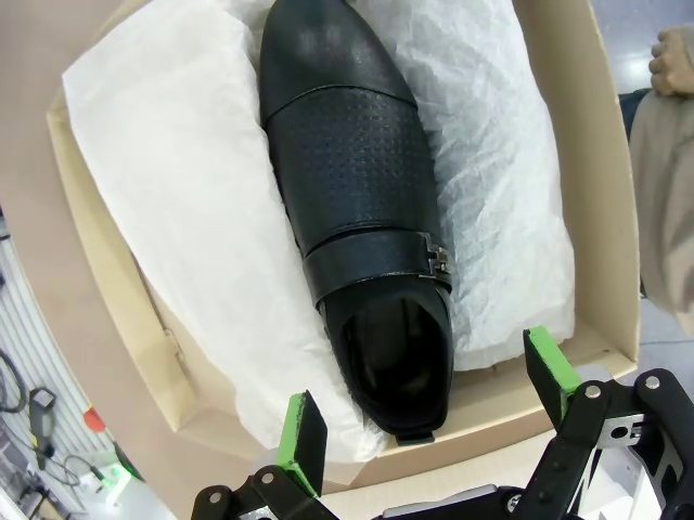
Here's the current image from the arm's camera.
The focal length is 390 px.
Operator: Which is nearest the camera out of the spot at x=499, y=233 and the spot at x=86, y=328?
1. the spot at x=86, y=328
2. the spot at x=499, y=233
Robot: 2
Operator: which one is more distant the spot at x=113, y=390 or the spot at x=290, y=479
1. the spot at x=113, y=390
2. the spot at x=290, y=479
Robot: 1
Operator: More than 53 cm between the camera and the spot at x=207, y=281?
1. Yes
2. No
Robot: 2
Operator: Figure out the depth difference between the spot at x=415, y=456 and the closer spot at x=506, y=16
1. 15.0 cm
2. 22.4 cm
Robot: 2
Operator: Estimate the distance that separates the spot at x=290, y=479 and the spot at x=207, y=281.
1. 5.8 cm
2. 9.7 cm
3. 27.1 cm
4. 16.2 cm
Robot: 4
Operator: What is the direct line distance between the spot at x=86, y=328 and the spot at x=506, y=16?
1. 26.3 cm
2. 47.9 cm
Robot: 2
